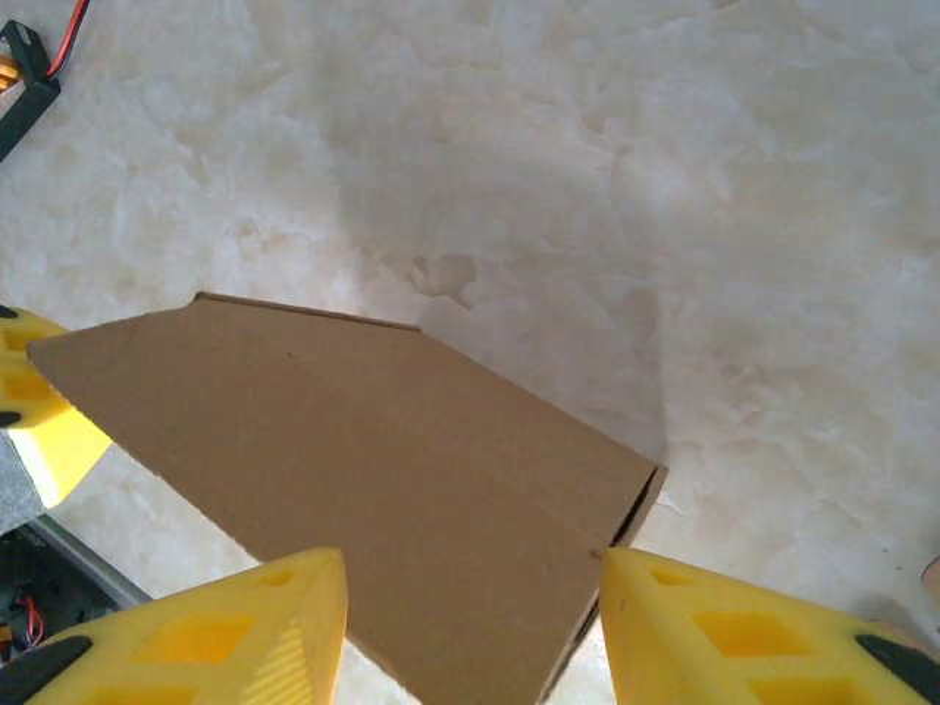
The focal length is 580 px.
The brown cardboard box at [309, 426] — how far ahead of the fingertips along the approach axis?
approximately 6cm

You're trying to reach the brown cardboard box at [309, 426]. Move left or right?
left

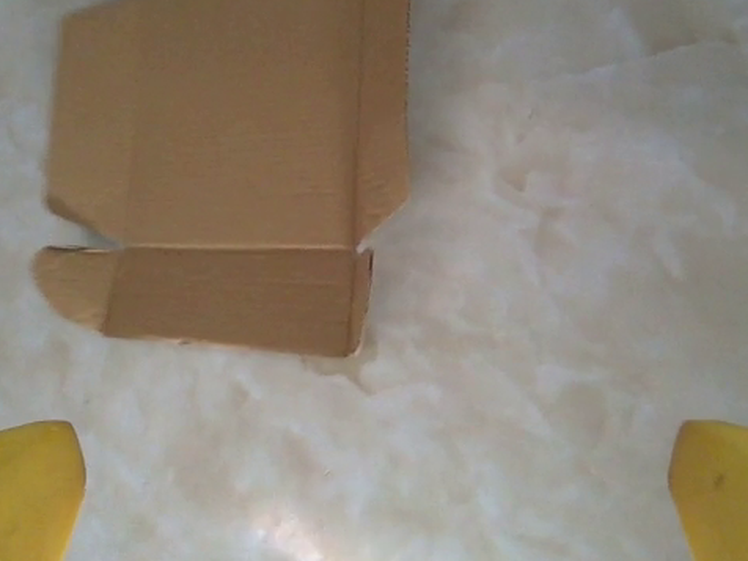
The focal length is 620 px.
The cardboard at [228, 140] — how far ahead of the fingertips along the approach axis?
approximately 24cm

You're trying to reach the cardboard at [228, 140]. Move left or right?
left

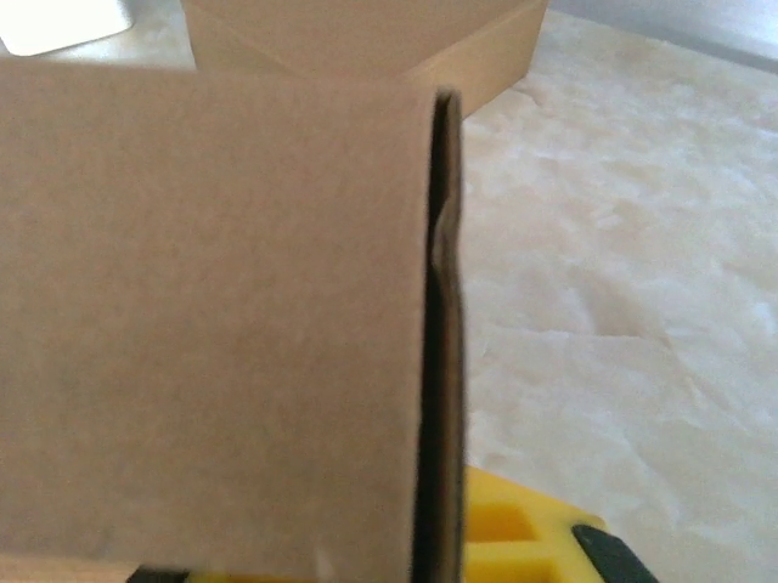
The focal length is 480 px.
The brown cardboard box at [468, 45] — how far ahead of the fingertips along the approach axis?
approximately 21cm

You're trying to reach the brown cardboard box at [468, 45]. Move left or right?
right

